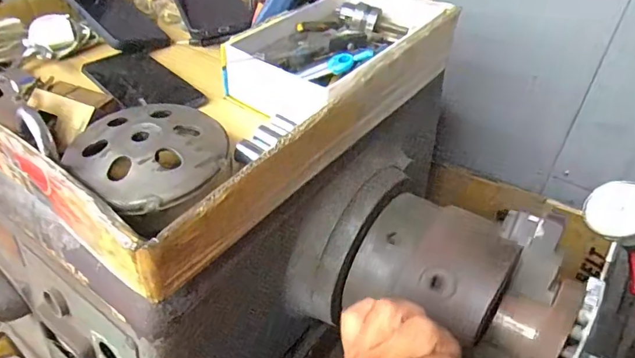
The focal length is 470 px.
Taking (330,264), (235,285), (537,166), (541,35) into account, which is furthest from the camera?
(537,166)

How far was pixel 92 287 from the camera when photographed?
1.118 ft

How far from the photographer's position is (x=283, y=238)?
415 millimetres

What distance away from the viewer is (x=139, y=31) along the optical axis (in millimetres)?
1142

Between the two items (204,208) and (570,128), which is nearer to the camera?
(204,208)

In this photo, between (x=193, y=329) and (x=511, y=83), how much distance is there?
0.666 m

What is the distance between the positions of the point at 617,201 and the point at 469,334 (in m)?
0.187

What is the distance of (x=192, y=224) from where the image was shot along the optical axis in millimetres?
285

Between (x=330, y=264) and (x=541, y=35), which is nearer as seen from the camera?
(x=330, y=264)

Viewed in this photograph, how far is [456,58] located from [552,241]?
1.612 ft

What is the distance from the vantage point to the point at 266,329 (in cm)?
46.1

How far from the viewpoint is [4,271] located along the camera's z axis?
0.458 metres

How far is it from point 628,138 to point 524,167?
6.08 inches

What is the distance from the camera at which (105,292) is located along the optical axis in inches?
13.08

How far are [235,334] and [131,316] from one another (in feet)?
0.397

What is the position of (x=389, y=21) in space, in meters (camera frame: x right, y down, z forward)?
(0.079, -0.178, 0.552)

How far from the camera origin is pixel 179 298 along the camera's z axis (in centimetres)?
32.2

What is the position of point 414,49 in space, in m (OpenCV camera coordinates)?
(0.089, -0.121, 0.455)

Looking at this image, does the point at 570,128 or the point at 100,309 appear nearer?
the point at 100,309

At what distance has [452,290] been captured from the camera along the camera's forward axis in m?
0.398

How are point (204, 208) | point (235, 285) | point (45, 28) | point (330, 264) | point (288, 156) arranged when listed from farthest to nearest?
1. point (45, 28)
2. point (330, 264)
3. point (235, 285)
4. point (288, 156)
5. point (204, 208)

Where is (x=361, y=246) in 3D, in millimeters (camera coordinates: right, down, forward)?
(39, 64, 444)

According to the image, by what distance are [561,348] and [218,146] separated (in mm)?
309
